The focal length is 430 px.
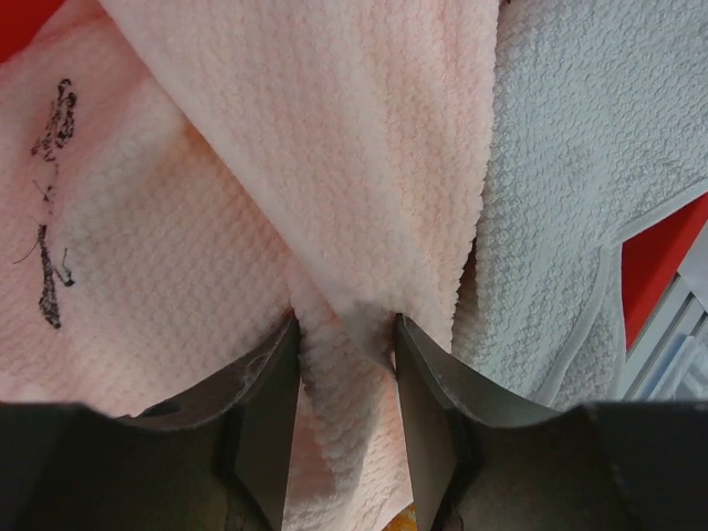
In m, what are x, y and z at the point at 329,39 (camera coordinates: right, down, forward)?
(-0.006, -0.061, 0.116)

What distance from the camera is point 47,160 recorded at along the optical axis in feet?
0.457

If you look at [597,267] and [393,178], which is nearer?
[393,178]

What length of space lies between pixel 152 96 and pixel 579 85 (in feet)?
0.469

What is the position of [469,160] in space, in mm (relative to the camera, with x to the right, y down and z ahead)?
(38, -35, 141)

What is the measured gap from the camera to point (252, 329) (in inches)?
5.41

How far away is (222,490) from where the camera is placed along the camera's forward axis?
0.063 m

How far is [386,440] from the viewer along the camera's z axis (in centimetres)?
15.7

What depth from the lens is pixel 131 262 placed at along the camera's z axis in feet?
0.436

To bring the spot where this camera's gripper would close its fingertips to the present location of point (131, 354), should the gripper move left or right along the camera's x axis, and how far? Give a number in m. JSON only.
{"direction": "left", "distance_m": 0.070}

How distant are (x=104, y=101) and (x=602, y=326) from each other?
0.209 meters

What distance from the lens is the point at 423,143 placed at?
0.135 meters

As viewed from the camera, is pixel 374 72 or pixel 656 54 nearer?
pixel 374 72

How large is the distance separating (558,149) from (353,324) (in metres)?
0.101

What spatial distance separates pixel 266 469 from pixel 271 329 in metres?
0.054

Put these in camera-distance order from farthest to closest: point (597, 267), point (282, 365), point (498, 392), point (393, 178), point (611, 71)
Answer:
point (597, 267) → point (611, 71) → point (393, 178) → point (282, 365) → point (498, 392)

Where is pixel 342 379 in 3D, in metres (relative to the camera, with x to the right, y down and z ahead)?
(-0.003, 0.036, 0.136)

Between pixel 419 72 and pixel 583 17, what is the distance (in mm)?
62

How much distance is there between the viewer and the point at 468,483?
60 mm

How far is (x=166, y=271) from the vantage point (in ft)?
0.438

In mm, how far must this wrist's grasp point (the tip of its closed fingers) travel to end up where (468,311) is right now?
50

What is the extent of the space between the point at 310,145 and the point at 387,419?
0.317ft

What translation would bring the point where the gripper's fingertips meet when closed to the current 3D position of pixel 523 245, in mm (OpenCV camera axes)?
(64, -29, 7)

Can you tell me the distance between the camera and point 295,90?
4.65 inches

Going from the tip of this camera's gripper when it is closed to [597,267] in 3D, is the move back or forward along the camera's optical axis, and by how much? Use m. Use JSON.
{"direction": "forward", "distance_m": 0.033}

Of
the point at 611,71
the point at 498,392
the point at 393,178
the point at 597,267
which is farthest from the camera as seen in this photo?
the point at 597,267
